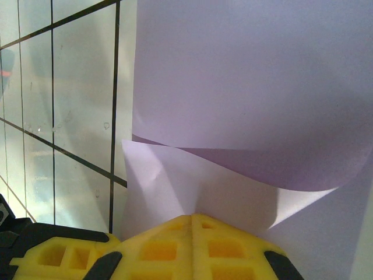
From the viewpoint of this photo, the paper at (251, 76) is 7.5 cm away.
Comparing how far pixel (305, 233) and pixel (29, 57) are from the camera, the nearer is pixel (305, 233).
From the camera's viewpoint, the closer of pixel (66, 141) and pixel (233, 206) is pixel (233, 206).
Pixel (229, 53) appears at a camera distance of 8.0 cm.
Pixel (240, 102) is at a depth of 7.8 cm.
